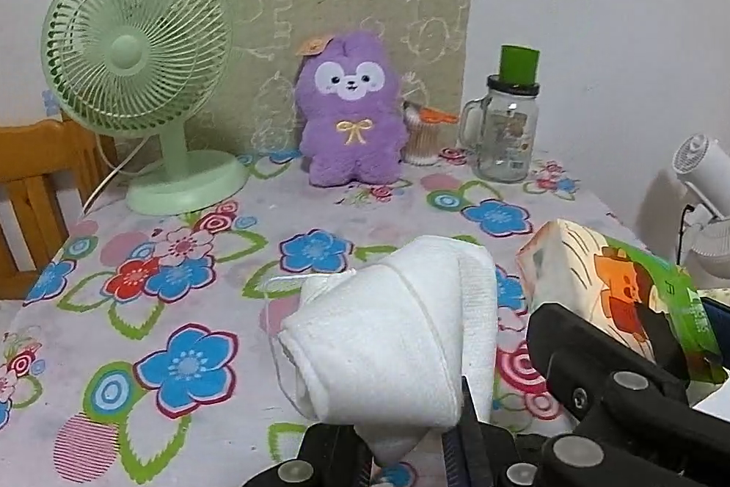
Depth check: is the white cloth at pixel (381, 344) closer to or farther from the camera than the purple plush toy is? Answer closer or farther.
closer
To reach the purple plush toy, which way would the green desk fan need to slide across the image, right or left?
right
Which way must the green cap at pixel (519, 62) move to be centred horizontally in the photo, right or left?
left
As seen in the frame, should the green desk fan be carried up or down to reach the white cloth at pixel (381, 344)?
down
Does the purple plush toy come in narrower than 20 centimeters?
yes
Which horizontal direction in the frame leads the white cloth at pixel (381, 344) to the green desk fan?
left
